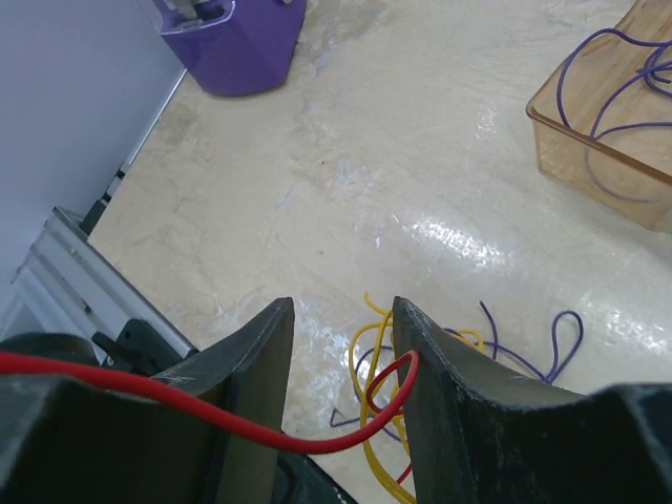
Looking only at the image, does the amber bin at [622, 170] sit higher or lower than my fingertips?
In the image, the amber bin at [622, 170] appears higher than the fingertips.

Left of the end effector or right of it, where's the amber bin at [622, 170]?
Easy: right.

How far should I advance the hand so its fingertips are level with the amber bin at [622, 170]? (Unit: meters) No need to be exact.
I'd say 0.06 meters.

